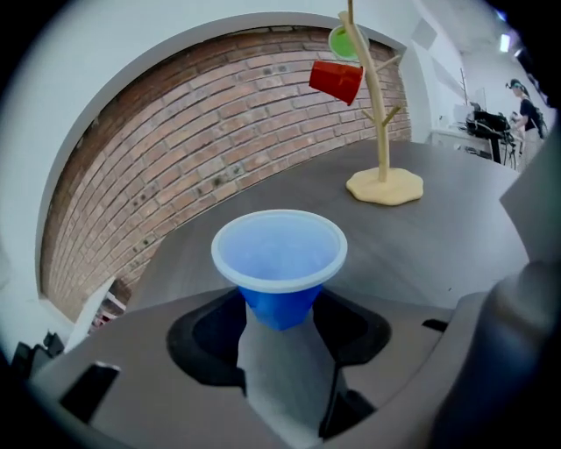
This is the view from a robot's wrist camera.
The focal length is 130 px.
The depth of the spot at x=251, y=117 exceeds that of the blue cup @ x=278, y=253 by 36.2 cm.
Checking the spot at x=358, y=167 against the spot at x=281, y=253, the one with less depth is the spot at x=281, y=253.
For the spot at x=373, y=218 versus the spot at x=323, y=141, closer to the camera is the spot at x=373, y=218.
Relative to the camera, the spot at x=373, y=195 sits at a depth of 20.8 cm.
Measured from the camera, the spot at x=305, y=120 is 52.7 cm away.
